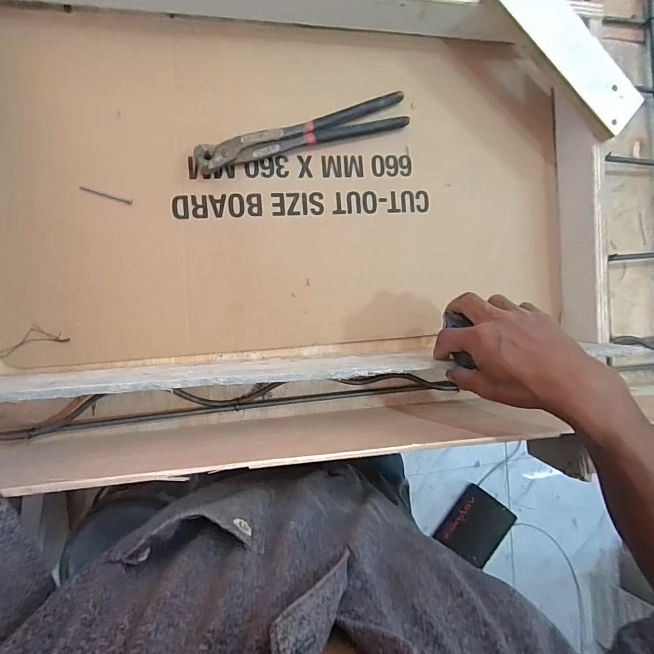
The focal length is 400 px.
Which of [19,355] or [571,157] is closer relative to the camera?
[19,355]

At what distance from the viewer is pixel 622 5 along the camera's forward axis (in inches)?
21.69

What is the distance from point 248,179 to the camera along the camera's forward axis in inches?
17.00

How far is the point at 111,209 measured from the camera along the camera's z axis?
15.84 inches

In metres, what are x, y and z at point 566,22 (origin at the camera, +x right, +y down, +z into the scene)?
(0.255, -0.328, 0.435)

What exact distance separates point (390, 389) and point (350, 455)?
0.16 m

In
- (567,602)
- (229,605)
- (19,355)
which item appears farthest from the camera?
(567,602)

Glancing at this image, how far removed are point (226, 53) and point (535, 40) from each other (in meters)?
0.34

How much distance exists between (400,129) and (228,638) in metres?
0.49

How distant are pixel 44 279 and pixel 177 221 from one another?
5.73 inches

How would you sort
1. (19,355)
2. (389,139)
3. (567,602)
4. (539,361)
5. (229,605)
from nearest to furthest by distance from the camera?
(229,605) < (539,361) < (19,355) < (389,139) < (567,602)

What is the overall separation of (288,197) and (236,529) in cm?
33.1

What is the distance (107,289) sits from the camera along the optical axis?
0.41 metres

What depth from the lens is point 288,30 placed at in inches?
17.48

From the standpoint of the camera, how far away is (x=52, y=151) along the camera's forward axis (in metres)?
0.38

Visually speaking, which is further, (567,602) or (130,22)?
(567,602)

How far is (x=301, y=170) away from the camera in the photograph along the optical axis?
17.57 inches

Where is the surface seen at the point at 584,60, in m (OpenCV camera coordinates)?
(0.281, -0.295, 0.448)

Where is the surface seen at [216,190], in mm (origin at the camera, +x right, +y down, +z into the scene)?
(-123, -151, 425)

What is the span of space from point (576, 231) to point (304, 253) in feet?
1.09

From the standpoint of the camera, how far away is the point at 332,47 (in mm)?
459

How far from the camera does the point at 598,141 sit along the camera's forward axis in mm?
471

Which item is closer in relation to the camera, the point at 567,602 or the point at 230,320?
the point at 230,320
